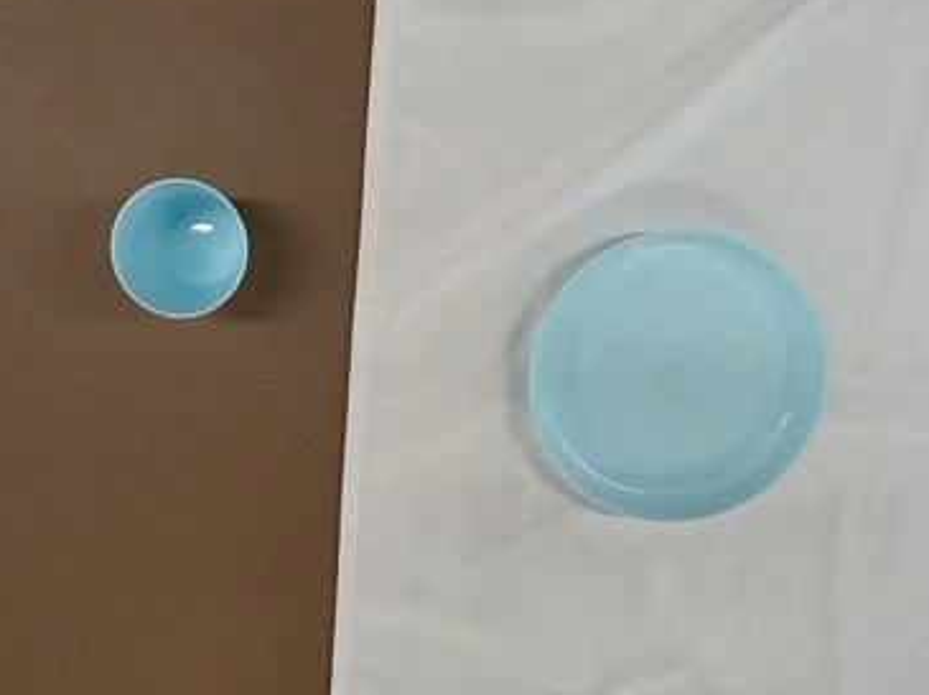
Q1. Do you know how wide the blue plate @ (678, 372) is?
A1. 18.8 cm

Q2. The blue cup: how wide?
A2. 8.6 cm

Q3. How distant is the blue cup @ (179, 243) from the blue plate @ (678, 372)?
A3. 32.7 cm

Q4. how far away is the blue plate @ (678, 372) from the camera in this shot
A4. 62.6 cm

